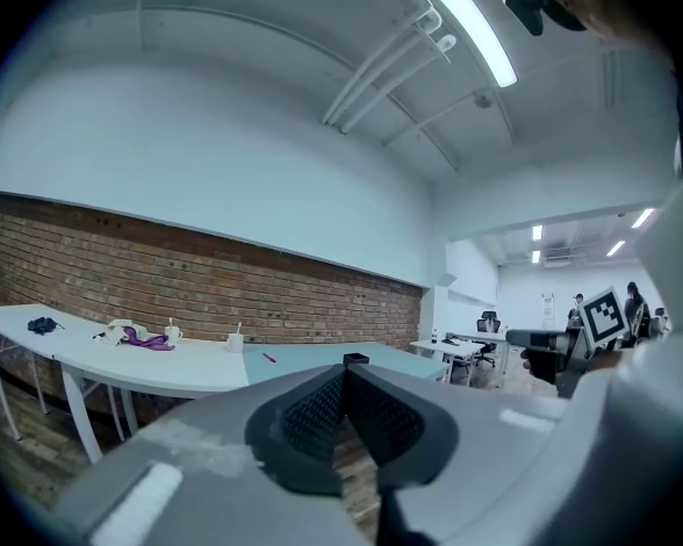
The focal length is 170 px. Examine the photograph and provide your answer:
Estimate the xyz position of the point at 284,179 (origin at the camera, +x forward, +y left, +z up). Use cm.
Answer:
(110.2, 39.8, 65.5)

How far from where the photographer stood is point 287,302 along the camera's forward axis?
3.963 ft

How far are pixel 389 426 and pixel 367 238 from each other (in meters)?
1.485

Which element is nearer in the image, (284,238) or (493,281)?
(284,238)

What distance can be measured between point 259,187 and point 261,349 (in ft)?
3.379

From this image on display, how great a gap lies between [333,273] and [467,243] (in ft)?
9.416

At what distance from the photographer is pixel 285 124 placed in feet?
3.619

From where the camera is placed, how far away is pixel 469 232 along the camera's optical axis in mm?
1735

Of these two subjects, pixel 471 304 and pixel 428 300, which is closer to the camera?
pixel 428 300

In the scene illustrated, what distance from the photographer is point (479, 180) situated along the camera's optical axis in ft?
5.433

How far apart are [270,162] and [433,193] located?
212.5cm

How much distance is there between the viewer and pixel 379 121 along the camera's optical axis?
145.2 cm

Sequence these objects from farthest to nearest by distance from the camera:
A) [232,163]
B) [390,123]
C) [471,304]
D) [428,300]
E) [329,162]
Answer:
[471,304], [428,300], [390,123], [329,162], [232,163]

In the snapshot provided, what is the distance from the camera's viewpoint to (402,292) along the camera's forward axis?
1.905m

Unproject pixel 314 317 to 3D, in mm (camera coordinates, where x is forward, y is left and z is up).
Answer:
(1318, 210, -347)

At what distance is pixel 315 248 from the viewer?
1213mm

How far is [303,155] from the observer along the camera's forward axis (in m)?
1.188

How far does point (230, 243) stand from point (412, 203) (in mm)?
1914

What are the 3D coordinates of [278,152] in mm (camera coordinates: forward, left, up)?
(1077, 453, 872)

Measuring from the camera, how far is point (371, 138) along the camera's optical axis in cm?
161.7

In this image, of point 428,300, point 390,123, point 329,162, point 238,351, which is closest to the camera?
point 238,351

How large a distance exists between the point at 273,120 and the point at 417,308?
241.2 cm

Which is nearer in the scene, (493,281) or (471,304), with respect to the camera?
(471,304)
